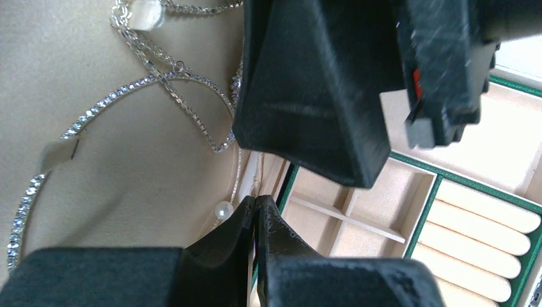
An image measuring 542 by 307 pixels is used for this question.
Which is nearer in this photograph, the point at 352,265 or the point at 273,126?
the point at 352,265

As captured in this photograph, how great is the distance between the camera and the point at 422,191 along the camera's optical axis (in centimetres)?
17.2

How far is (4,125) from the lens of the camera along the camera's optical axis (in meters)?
0.073

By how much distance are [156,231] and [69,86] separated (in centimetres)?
8.1

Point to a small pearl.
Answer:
(222, 210)

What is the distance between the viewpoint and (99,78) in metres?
0.090

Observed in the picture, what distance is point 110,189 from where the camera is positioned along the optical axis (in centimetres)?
10.9

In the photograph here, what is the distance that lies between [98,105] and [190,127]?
0.155ft

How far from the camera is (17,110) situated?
0.242 feet

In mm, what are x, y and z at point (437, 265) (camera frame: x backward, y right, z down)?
(-169, 101, 68)

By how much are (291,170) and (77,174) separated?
12.5 centimetres

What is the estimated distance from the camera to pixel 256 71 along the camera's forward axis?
95 mm

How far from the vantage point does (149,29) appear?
10.0 cm

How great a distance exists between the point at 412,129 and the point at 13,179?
0.113 m

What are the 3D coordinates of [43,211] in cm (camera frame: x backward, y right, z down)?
(-9.0, -7.7, 1.8)

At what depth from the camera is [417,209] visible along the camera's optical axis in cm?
17.2

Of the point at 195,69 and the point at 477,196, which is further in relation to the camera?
the point at 477,196

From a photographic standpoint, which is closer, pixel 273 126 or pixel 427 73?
pixel 427 73
